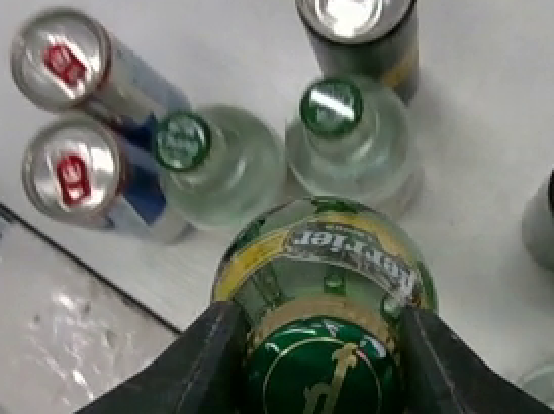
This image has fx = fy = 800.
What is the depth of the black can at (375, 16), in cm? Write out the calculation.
Real size: about 5.2 cm
Edge pixels: (302, 18), (416, 15)
Apparent size = sqrt((416 - 302)^2 + (18 - 15)^2) = 114 px
Distance = focal length * real size / apparent size = 800 * 5.2 / 114 = 36.5 cm
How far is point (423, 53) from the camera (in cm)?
50.3
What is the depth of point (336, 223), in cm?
16.9
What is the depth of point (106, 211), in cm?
38.9
